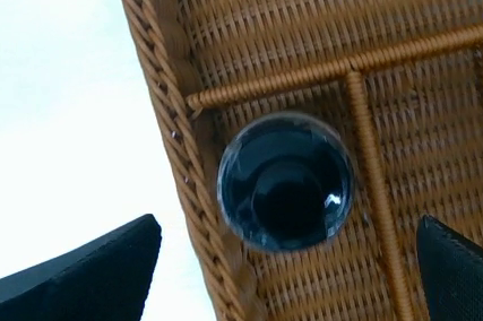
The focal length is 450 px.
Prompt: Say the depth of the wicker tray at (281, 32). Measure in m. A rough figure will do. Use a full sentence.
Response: From where the picture was taken, the wicker tray is about 0.28 m away.

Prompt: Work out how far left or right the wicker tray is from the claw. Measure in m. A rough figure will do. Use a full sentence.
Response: Seen from the wrist camera, the wicker tray is offset from the fingertips by 0.01 m to the left.

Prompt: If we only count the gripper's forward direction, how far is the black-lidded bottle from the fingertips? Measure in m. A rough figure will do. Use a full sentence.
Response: To be level with the black-lidded bottle, the gripper must still advance 0.02 m.

